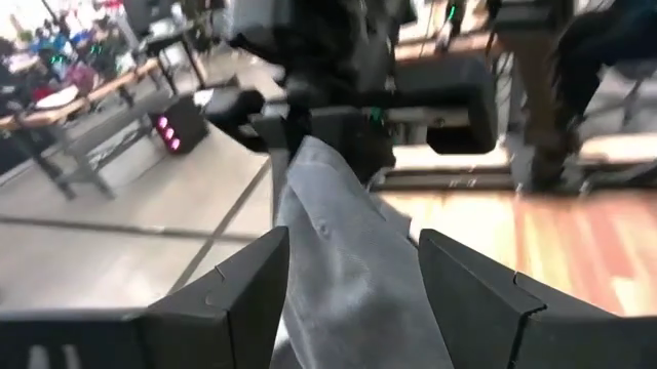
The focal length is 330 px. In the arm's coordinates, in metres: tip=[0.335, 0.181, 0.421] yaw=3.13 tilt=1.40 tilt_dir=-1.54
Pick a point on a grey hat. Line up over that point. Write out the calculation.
Grey hat: at (344, 246)
Where the gripper would land: (390, 339)
Offset right in the image ≈ -0.010 m
Offset up in the image ≈ 0.028 m
Image right, in the arm's axes = (cos(yaw), sin(yaw)) = (cos(3.13), sin(3.13)) = (-1.000, 0.012)
Image up, in the arm's axes = (-sin(yaw), cos(yaw)) = (-0.012, -1.000)
Move = offset right * image right + offset up * image up = -0.010 * (-1.000, 0.012) + 0.028 * (-0.012, -1.000) = (0.010, -0.028) m
Target = tip + move = (0.335, 0.181) + (0.010, -0.028) = (0.345, 0.153) m
Length of the move = sqrt(0.010^2 + (-0.028)^2) = 0.030 m
Lined up before the move (within 0.02 m)? 0.030 >= 0.02, so no
